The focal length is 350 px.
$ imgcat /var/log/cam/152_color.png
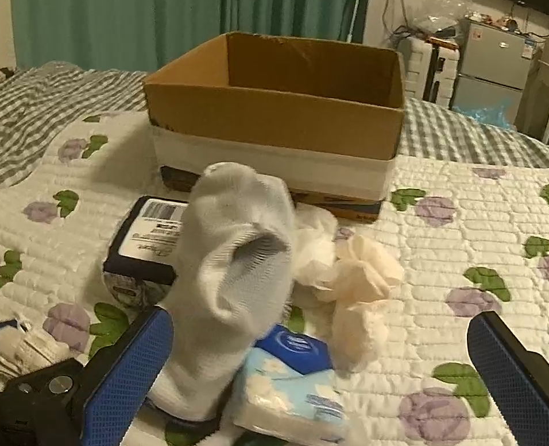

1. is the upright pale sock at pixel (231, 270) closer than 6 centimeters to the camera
No
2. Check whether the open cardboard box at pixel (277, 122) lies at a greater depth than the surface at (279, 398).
Yes
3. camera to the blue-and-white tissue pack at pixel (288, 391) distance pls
14.4 centimeters
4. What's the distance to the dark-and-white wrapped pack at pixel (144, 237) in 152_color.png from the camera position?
20.9 centimeters
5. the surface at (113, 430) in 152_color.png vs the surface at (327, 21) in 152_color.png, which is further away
The surface at (327, 21) in 152_color.png
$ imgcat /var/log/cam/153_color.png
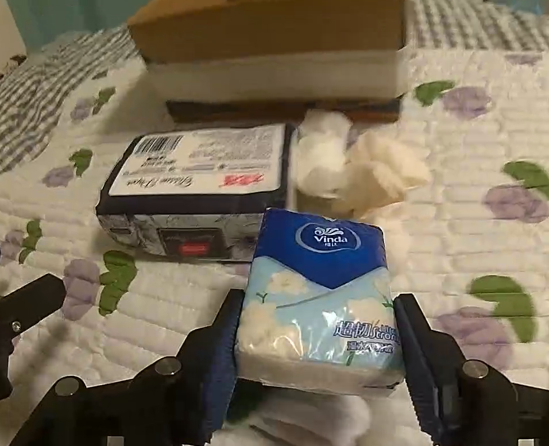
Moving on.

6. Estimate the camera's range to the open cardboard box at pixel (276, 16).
20.7 centimeters
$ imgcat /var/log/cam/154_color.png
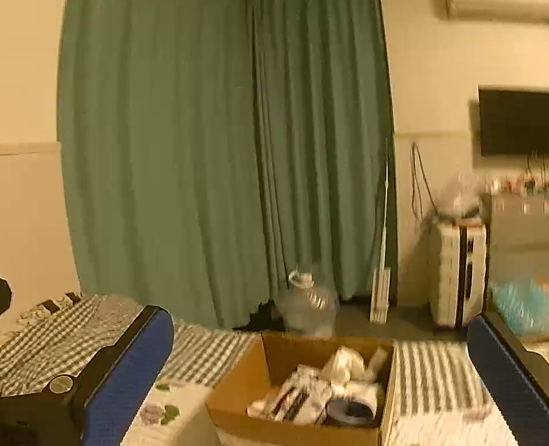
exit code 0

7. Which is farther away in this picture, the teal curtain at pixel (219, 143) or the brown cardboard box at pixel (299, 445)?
The teal curtain
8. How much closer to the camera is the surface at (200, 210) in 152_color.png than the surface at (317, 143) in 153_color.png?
6.2 centimeters
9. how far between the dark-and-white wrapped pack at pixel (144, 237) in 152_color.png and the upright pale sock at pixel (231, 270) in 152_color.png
9.1 centimeters
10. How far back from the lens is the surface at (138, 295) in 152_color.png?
19.8 centimeters
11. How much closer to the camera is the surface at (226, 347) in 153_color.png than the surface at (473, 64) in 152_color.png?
135.4 centimeters
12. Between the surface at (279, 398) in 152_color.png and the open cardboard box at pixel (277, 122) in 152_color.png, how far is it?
19.4 centimeters
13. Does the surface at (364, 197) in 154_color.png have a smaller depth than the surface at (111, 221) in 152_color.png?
No
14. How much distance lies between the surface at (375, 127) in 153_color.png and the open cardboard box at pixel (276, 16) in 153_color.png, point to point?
11.8 centimeters
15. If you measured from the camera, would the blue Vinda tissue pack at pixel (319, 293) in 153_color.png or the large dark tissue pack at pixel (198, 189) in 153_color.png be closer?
The blue Vinda tissue pack
